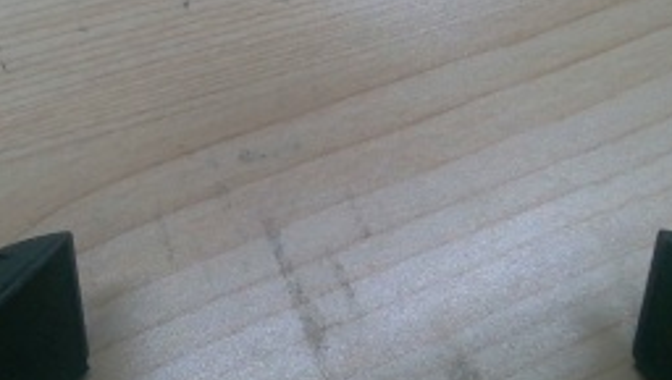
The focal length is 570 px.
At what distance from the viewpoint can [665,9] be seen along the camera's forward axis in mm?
151

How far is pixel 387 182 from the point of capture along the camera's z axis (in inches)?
4.81

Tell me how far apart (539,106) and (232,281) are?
80mm

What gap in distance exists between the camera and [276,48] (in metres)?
0.134

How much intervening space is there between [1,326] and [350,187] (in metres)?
0.073

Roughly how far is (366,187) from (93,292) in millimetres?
59

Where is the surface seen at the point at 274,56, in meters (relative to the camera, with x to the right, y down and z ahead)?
(-0.015, -0.031, 0.133)

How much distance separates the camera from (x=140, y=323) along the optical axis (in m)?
0.106

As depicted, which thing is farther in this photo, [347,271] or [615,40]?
[615,40]

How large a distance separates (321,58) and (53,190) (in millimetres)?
66

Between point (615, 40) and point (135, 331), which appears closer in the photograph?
point (135, 331)

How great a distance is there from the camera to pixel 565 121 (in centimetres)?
13.2

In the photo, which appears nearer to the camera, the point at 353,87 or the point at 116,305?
the point at 116,305

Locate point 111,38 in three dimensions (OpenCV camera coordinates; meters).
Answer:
(-0.053, -0.036, 0.131)

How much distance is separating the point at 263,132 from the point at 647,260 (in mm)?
85

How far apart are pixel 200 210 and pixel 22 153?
0.041 metres

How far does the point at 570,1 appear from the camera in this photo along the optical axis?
15.0cm

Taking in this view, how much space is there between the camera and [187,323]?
107mm

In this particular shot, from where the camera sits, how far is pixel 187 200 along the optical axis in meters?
0.119

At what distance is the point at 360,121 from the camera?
0.128 meters

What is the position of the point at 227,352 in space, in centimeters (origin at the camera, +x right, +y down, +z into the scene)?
(-2.1, 3.1, 10.5)
